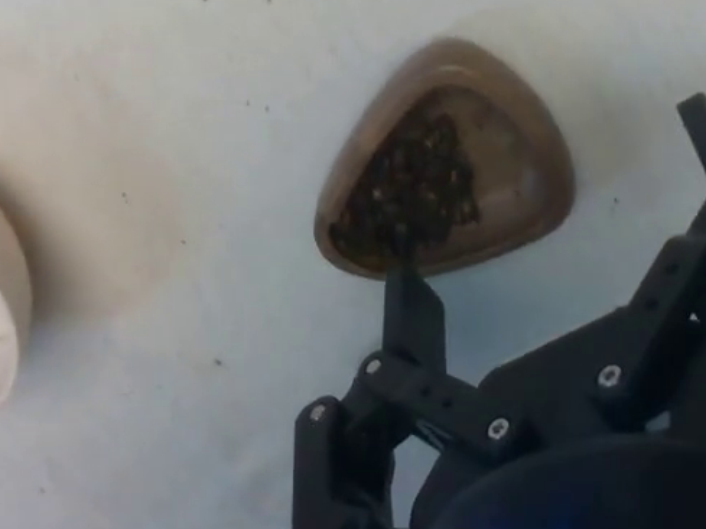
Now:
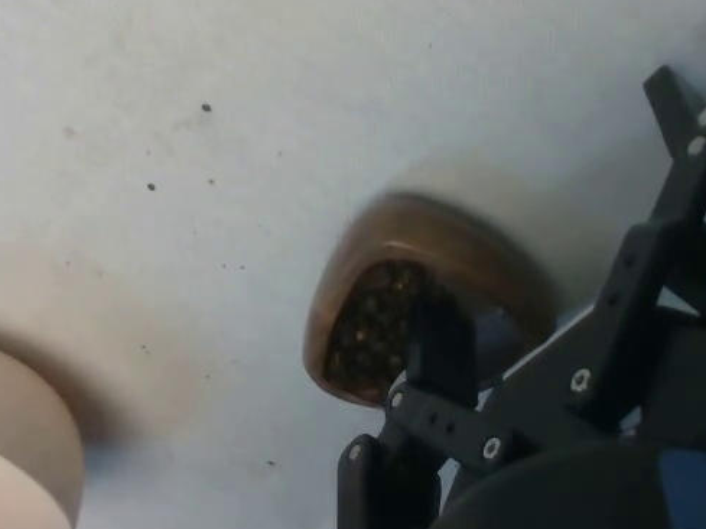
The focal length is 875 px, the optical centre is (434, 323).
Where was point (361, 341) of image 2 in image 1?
[376, 201]
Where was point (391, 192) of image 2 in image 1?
[451, 35]
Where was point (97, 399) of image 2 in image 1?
[48, 258]
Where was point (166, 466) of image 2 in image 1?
[98, 356]
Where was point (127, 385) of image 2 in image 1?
[90, 242]
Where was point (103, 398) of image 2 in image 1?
[55, 257]
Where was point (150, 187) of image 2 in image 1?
out of view
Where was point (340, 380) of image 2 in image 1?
[344, 243]
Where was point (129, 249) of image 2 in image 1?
[153, 68]
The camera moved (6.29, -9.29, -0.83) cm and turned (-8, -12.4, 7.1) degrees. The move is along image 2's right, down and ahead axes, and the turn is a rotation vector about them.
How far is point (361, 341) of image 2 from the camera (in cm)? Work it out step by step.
Same point in image 1: (376, 201)
Lens distortion: small
Without the rotation = (376, 201) rotated by (8, 12.4, -7.1) degrees = (544, 68)
Parallax in y = 68 − 341 = -273 px
Pixels from centre = 68 − 323 = -255 px
Depth = (focal length × move down − pixels from centre × move ahead) ÷ parallax = (875 × (-9.29) − (-255) × (-0.83)) ÷ (-273) = (-8128.75 − 211.65) ÷ (-273) = -8340.4 ÷ (-273) = 30.6 cm
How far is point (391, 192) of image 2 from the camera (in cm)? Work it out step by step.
Same point in image 1: (451, 35)
Lens distortion: small
Without the rotation = (451, 35) rotated by (8, 12.4, -7.1) degrees = (603, -129)
Parallax in y = -129 − 192 = -321 px
Pixels from centre = -129 − 323 = -452 px
Depth = (focal length × move down − pixels from centre × move ahead) ÷ parallax = (875 × (-9.29) − (-452) × (-0.83)) ÷ (-321) = (-8128.75 − 375.16) ÷ (-321) = -8503.91 ÷ (-321) = 26.5 cm
